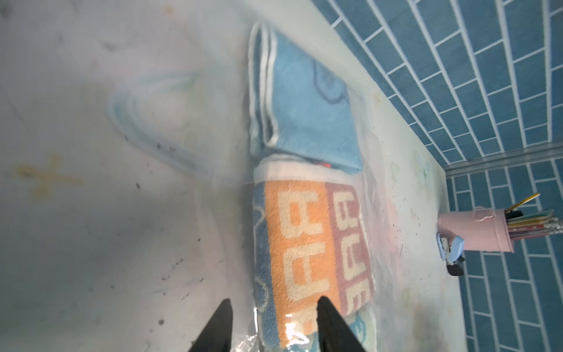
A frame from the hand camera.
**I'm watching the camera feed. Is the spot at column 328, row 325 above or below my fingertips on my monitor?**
The spot at column 328, row 325 appears below the fingertips in the photo.

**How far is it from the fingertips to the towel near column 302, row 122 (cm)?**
The towel near column 302, row 122 is 14.7cm away.

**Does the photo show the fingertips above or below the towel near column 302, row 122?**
In the photo, the fingertips are below the towel near column 302, row 122.

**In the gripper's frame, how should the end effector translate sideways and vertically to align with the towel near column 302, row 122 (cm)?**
It's 2.6cm to the right and 5.5cm up.

